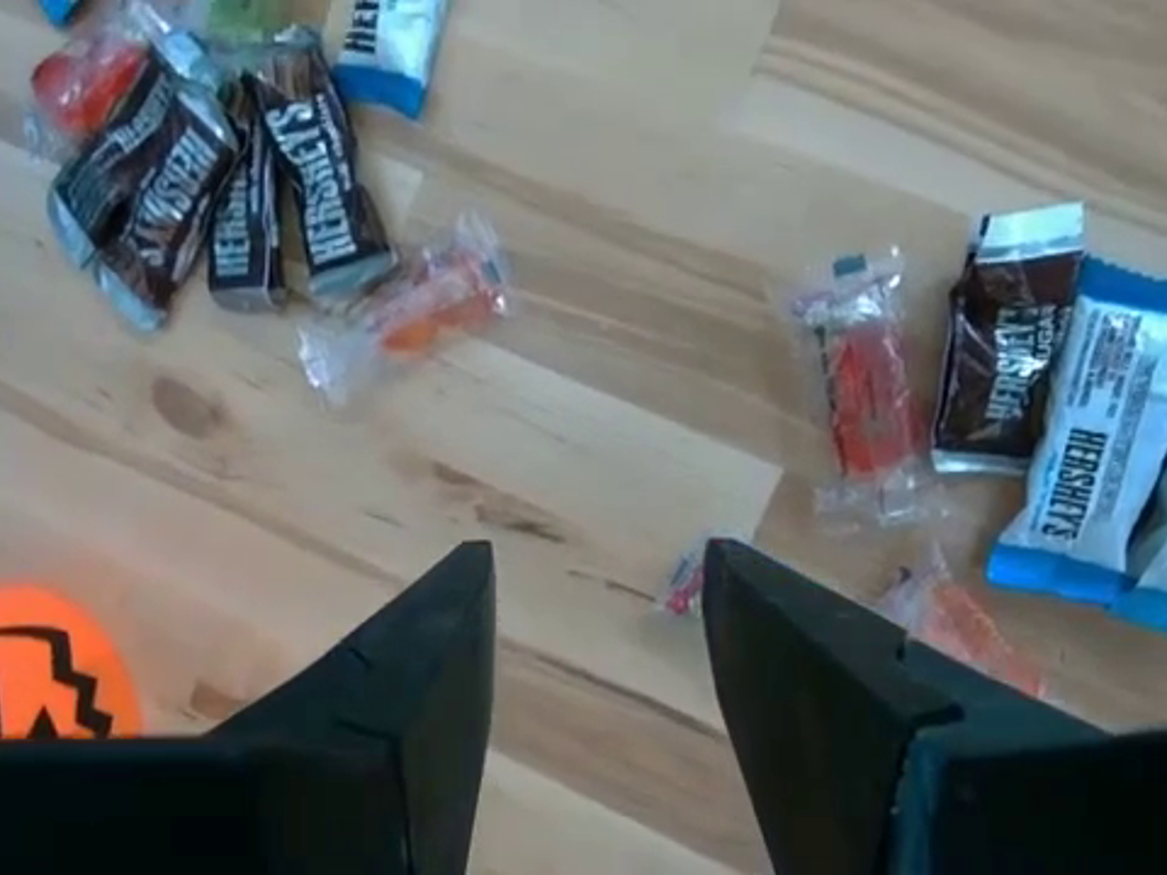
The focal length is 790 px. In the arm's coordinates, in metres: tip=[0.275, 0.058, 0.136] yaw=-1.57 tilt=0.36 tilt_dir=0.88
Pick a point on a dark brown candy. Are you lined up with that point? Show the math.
Dark brown candy: at (1015, 292)
Spot straight below the gripper: (700, 436)
Offset right in the image ≈ 0.084 m
Offset up in the image ≈ 0.045 m
Image right, in the arm's axes = (cos(yaw), sin(yaw)) = (cos(-1.57), sin(-1.57)) = (0.001, -1.000)
Image up, in the arm's axes = (-sin(yaw), cos(yaw)) = (1.000, 0.001)
Move = offset right * image right + offset up * image up = 0.084 * (0.001, -1.000) + 0.045 * (1.000, 0.001) = (0.045, -0.084) m
Goal = tip + move = (0.275, 0.058) + (0.045, -0.084) = (0.320, -0.026) m
Length of the move = sqrt(0.045^2 + (-0.084)^2) = 0.095 m
Lined up (within 0.02 m)? 0.095 >= 0.02, so no
